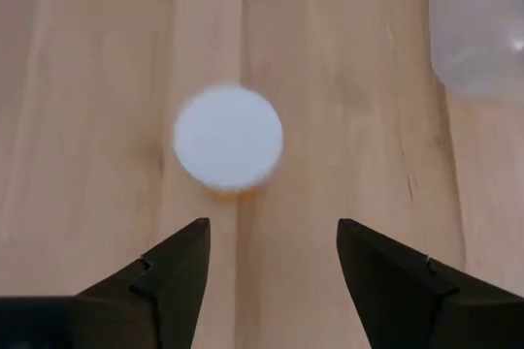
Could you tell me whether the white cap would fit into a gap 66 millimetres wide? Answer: Yes.
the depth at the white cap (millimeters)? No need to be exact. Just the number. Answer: 119
